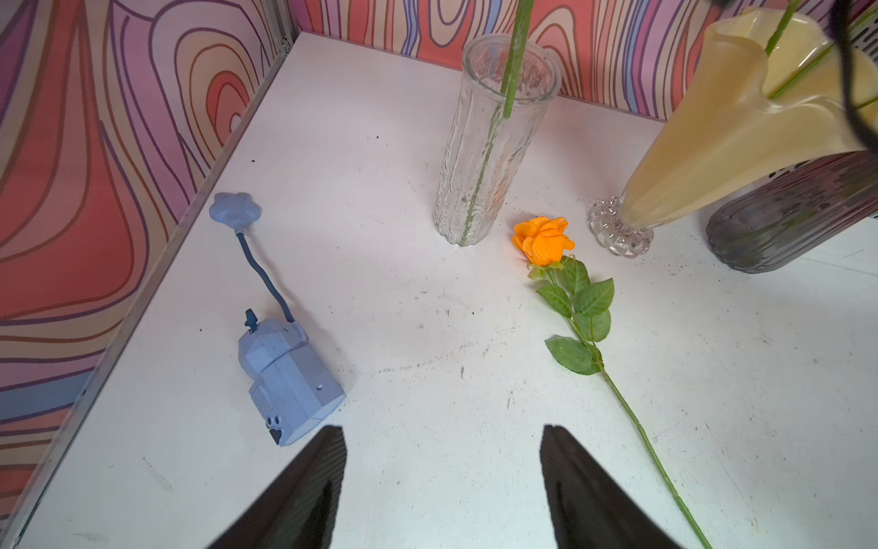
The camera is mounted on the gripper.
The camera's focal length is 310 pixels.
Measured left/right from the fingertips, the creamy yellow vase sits 24 cm right.
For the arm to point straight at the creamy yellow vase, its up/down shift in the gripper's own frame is 7 cm up.
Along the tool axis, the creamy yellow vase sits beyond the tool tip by 20 cm.
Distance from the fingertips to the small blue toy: 19 cm.
